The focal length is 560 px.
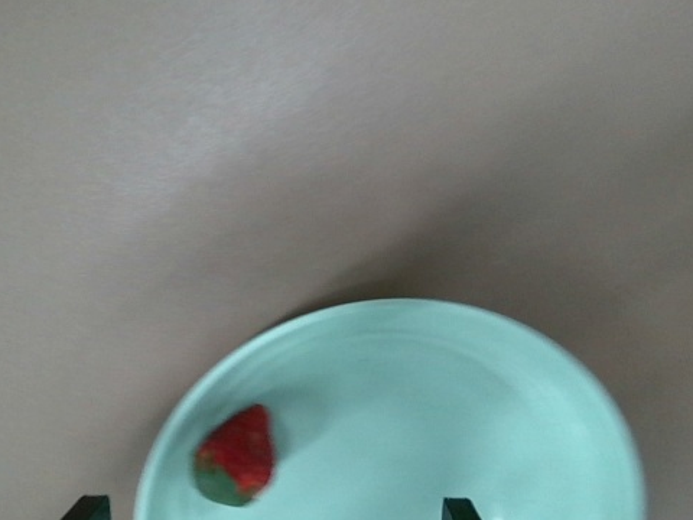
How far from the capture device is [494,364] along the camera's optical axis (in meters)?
0.22

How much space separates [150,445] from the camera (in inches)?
8.80

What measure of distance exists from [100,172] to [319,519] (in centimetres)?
16.6

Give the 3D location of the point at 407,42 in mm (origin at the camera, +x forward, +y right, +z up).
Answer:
(208, 22, 78)

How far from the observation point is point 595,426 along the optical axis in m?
0.22

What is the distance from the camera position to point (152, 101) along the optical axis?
0.664ft

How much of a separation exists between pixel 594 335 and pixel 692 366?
46 mm

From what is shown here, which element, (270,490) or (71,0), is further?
(270,490)

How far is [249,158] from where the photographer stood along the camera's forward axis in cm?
20.9

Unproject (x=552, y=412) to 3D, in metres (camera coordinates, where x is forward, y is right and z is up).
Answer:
(0.224, 0.082, -0.061)

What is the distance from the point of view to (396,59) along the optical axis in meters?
0.21

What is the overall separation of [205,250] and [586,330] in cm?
15.6

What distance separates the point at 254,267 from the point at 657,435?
18.6cm

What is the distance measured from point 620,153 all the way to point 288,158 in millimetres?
126

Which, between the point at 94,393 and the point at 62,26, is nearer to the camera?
the point at 62,26

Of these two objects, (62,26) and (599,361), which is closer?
(62,26)

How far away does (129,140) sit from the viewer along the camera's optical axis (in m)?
0.20

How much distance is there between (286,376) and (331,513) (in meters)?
0.07

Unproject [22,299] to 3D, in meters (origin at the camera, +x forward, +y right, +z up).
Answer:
(0.209, -0.126, -0.015)

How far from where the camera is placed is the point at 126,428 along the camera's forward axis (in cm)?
22.1

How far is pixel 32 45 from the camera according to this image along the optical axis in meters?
0.20
